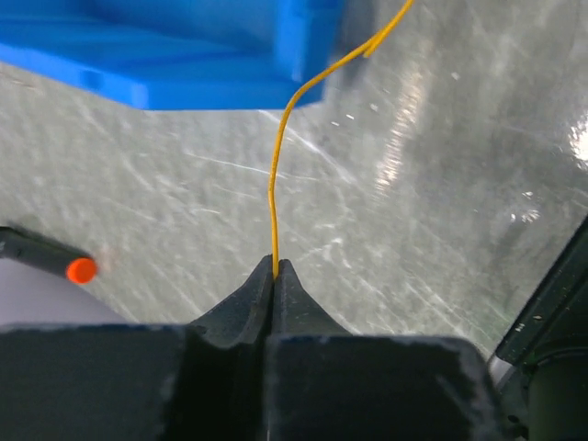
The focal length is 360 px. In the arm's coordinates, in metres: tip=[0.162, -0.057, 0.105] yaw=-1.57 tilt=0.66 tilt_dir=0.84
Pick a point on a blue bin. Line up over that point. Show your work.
Blue bin: at (145, 54)
Going straight down, the gripper lands at: (366, 190)
Offset right in the image ≈ -0.099 m
Offset up in the image ≈ 0.078 m
Image right, in the arm's axes = (cos(yaw), sin(yaw)) = (cos(-1.57), sin(-1.57)) = (0.001, -1.000)
Image up, in the arm's axes = (-sin(yaw), cos(yaw)) = (1.000, 0.001)
Move = offset right × image right + offset up × image up = -0.099 × (0.001, -1.000) + 0.078 × (1.000, 0.001) = (0.078, 0.099) m
Target = tip + move = (0.162, -0.057) + (0.078, 0.099) = (0.240, 0.042) m
Distance to move = √(0.078² + 0.099²) = 0.126 m
Already lined up (within 0.02 m)? 0.126 ≥ 0.02, so no
